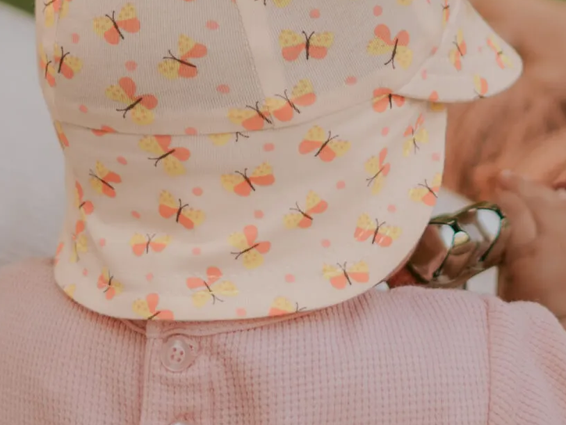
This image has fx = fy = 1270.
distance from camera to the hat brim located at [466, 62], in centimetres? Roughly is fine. roughly 52 centimetres
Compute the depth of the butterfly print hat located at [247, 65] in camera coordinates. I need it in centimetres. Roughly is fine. roughly 47 centimetres
